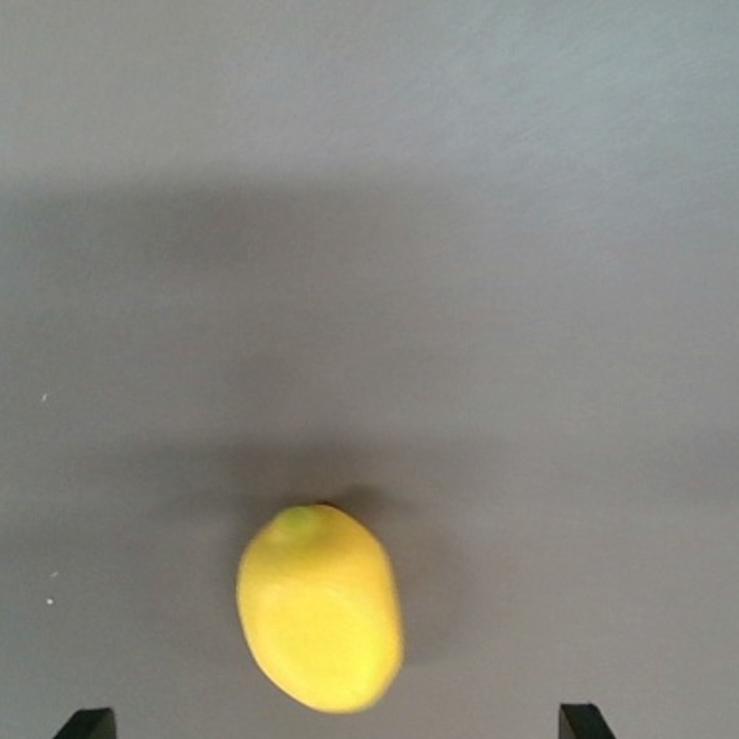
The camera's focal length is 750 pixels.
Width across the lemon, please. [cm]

6.3 cm

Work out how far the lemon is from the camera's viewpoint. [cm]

27.6 cm

